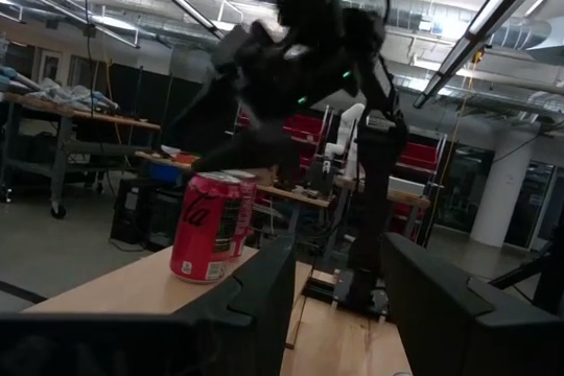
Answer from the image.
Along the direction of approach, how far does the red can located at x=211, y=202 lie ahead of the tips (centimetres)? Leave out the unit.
25.7
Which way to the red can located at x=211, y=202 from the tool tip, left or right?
left
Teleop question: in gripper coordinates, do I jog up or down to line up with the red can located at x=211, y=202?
down
